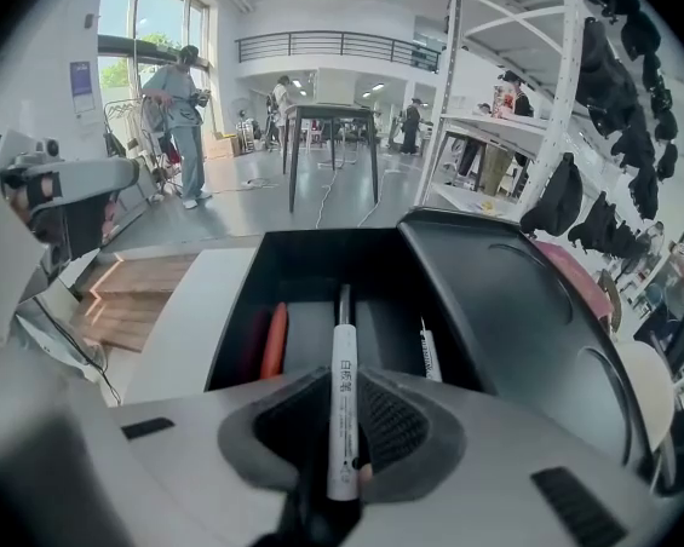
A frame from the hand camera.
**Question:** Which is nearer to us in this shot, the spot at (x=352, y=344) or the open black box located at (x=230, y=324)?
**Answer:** open black box located at (x=230, y=324)

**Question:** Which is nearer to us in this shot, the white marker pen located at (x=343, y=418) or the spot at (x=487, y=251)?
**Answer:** white marker pen located at (x=343, y=418)

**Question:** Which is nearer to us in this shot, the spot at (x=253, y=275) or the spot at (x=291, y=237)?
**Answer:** spot at (x=253, y=275)

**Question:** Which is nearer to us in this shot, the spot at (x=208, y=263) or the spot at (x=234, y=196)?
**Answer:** spot at (x=208, y=263)

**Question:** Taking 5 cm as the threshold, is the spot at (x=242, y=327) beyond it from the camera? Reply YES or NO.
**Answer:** YES

